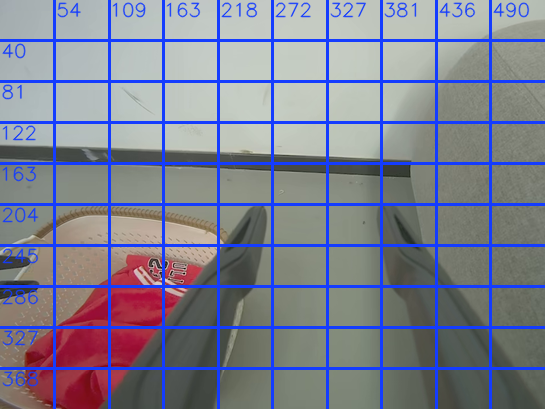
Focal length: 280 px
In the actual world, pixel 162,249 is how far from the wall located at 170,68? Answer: 294 millimetres
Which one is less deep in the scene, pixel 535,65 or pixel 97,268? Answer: Pixel 535,65
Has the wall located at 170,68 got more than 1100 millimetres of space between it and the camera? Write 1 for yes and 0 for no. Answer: 0
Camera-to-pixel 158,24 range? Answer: 428 millimetres
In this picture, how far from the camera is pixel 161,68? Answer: 487 millimetres
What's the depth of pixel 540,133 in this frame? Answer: 172 millimetres
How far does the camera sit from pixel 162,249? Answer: 451 millimetres
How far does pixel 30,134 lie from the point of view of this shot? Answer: 692 millimetres
